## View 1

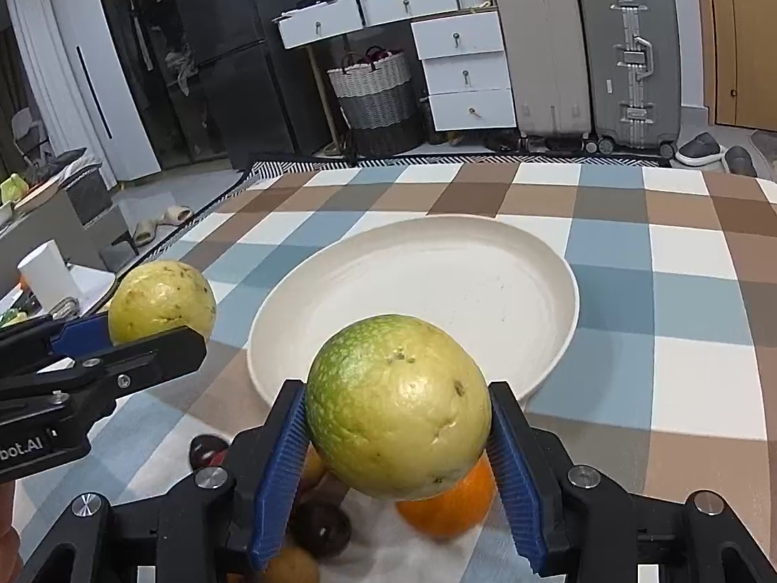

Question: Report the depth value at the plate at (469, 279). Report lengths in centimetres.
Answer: 29.0 centimeters.

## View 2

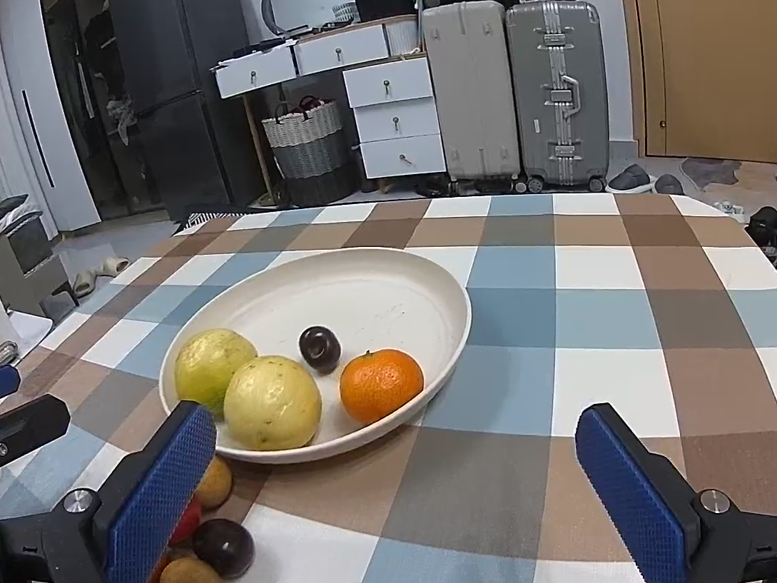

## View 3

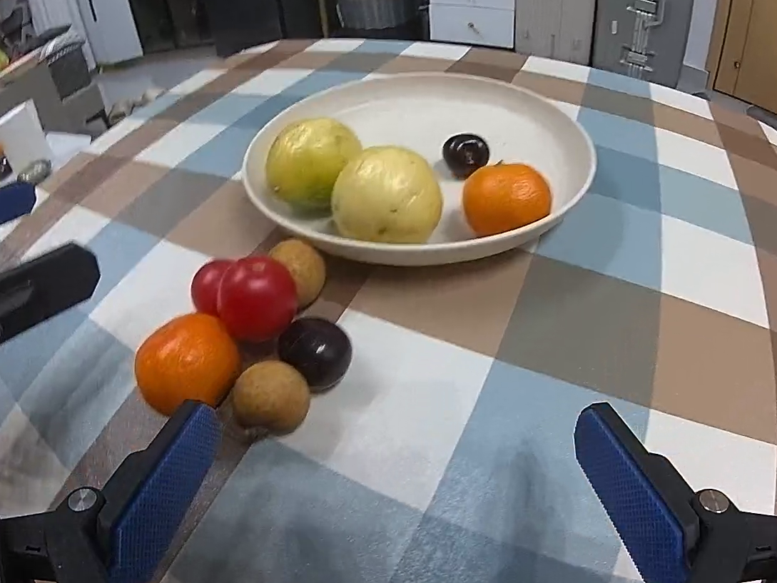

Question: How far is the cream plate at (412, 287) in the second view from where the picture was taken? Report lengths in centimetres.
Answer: 30.5 centimeters.

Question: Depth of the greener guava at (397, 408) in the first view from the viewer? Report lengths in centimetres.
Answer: 8.9 centimeters.

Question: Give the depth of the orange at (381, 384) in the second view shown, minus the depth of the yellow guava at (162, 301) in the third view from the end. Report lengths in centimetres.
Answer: 2.9 centimeters.

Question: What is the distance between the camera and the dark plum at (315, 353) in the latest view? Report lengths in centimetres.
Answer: 14.7 centimeters.

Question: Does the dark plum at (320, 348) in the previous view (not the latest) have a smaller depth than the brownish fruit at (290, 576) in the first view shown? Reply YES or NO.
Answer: NO.

